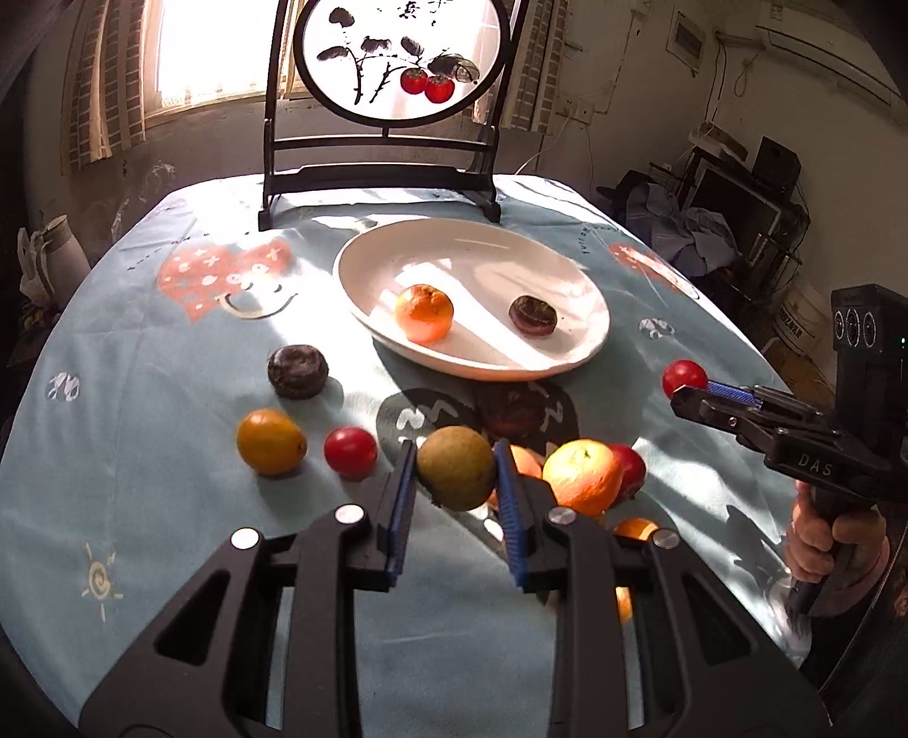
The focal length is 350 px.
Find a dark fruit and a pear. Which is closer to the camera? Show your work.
Dark fruit: pixel (534, 315), depth ≈ 29.1 cm
Pear: pixel (455, 476), depth ≈ 10.4 cm
Comparison: 10.4 < 29.1
Closer: pear
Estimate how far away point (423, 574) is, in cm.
15.8
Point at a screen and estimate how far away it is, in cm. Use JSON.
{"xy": [398, 62], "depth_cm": 35.1}
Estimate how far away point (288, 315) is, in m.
0.28
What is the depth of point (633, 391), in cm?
28.3
